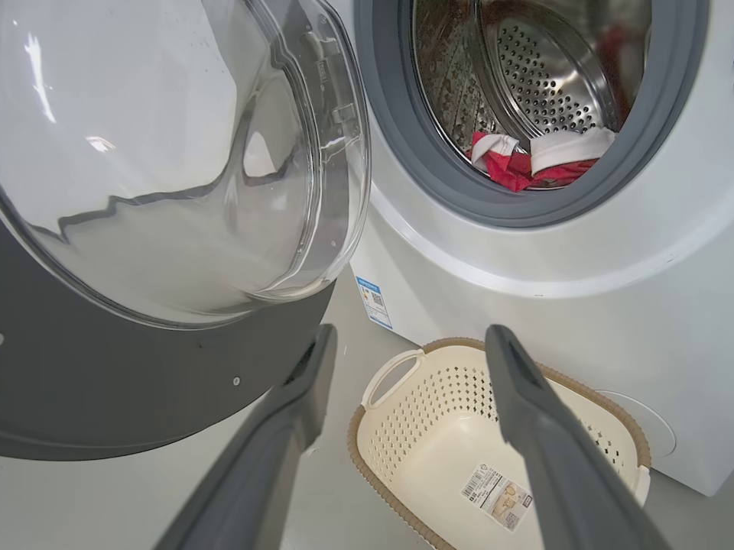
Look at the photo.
How far do you reckon the surface at [444, 359] is from the surface at [665, 125]? I need it in cm. Tell me briefly. -> Close to 37.8 cm.
how far between the surface at [555, 192] and the surface at [316, 485]
I need it in cm. Tell me briefly. -> Roughly 49.9 cm.
Taking the surface at [116, 313] as the closer one, how much farther is the surface at [634, 276]? I need it in cm. Answer in a sentence. -> It's 6.7 cm farther away.
Say which is nearer to the lens: the surface at [444, 359] or the surface at [665, 125]. Answer in a sentence. -> The nearer one is the surface at [665, 125].
Who is nearer to the camera, the surface at [134, 425] or the surface at [316, 485]? Answer in a sentence. -> That's the surface at [134, 425].
